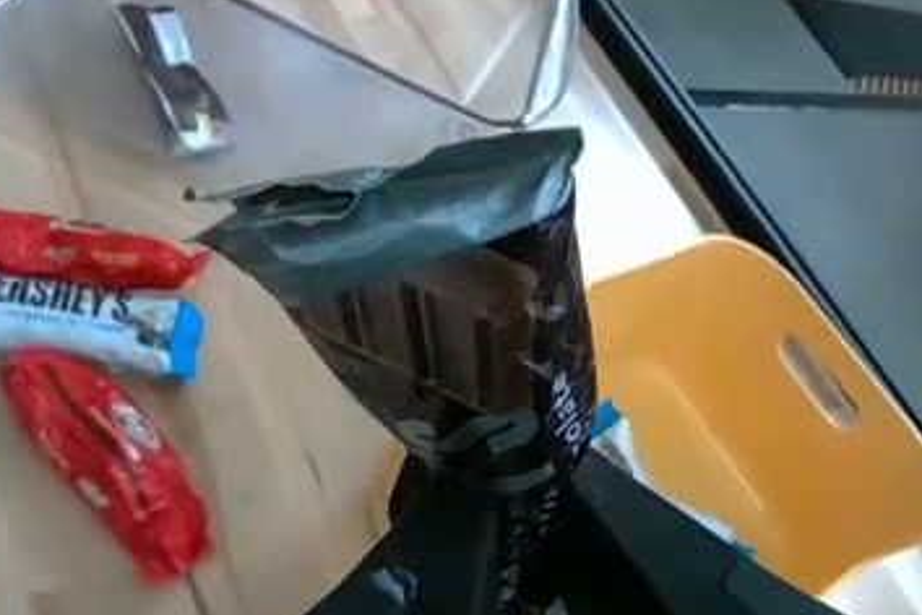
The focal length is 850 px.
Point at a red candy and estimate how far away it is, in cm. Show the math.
Pixel: (87, 423)
Edges: (29, 351), (196, 561)
Size in pixels = √((196 − 29)² + (561 − 351)²) = 268 px
Real size ≈ 8.7 cm
Distance from the camera = focal length × real size / size in pixels = 850 × 8.7 / 268 = 27.6 cm
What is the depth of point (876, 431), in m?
0.345
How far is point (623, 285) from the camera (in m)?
0.325
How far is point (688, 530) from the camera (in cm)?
8.3
